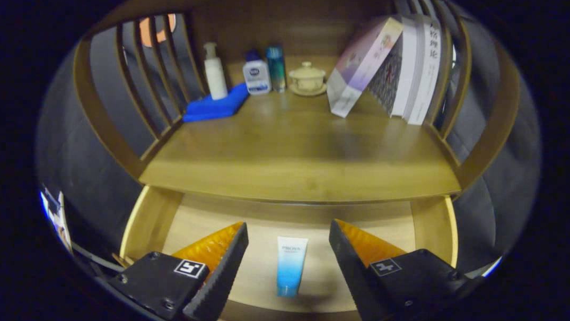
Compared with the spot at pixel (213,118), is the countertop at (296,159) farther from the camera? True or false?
False
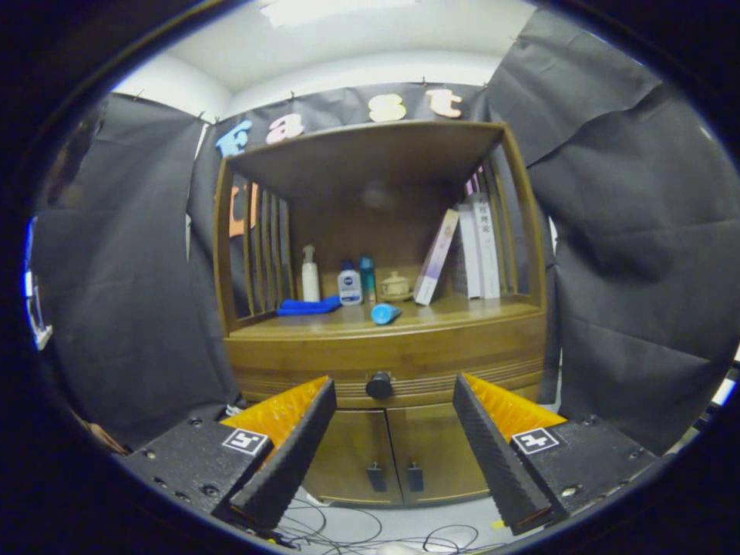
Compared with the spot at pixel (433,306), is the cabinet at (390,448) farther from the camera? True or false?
False
